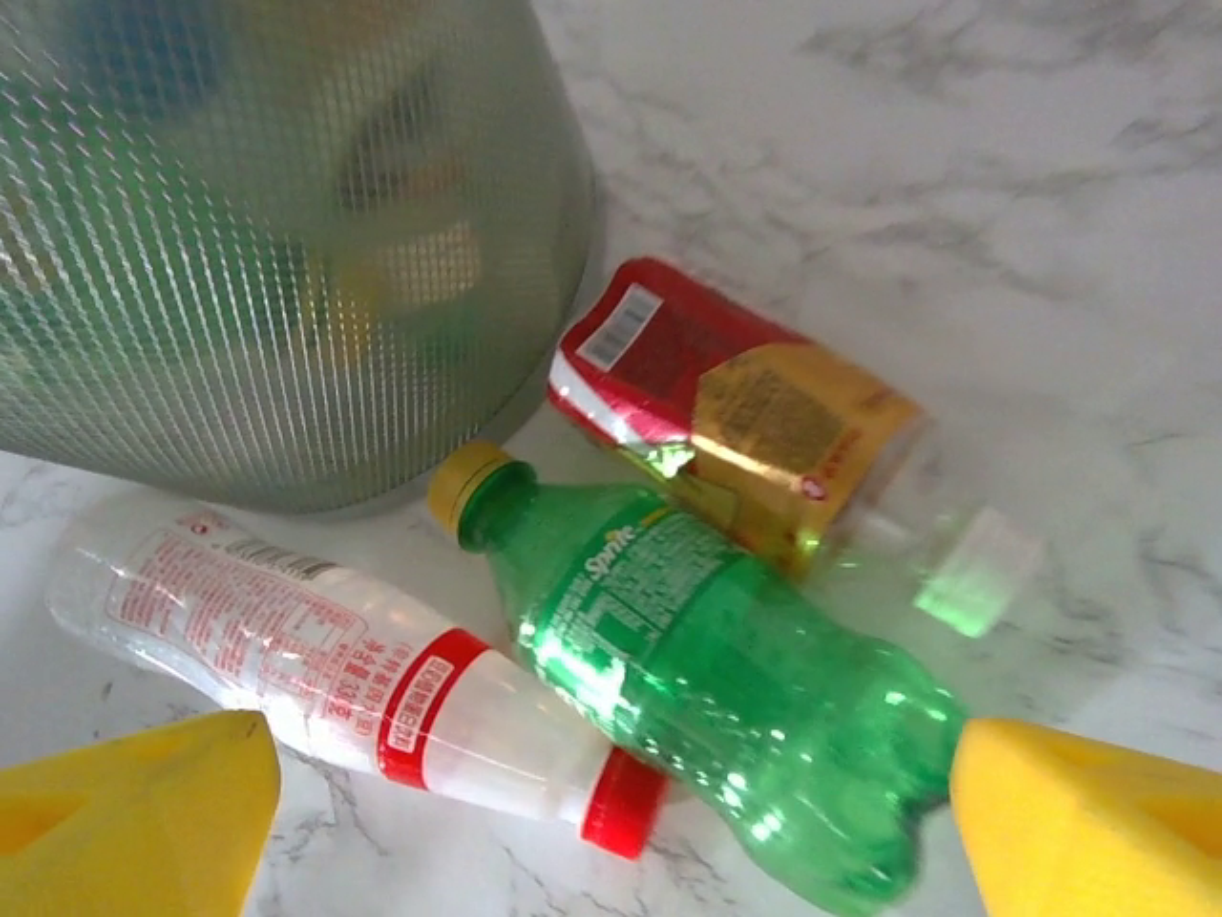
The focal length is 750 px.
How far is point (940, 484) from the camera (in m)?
0.22
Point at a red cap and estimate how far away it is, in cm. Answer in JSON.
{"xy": [625, 803], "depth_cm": 19.7}
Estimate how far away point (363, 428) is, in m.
0.23
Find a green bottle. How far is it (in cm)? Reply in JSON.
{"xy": [799, 725], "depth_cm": 16.6}
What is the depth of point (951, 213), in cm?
25.0
